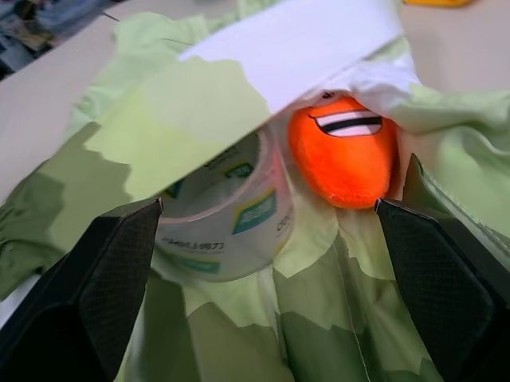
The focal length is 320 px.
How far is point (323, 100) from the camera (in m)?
0.149
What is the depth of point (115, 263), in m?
0.069
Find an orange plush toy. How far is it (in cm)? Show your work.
Location: (344, 152)
Opposite edges: (339, 98), (348, 208)
Apparent size = √((348 - 339)² + (208 - 98)²) = 110 px
Actual size ≈ 5.3 cm
Distance = focal length · actual size / apparent size = 320 · 5.3 / 110 = 15.4 cm
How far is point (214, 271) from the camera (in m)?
0.145
